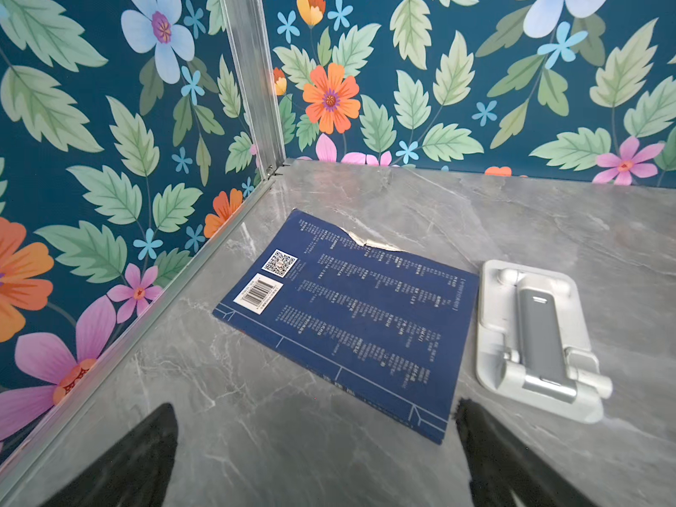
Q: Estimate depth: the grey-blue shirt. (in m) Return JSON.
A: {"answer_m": null}
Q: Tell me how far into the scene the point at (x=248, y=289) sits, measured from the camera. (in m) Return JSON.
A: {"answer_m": 0.245}
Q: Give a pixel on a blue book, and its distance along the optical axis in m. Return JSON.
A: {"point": [349, 316], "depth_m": 0.221}
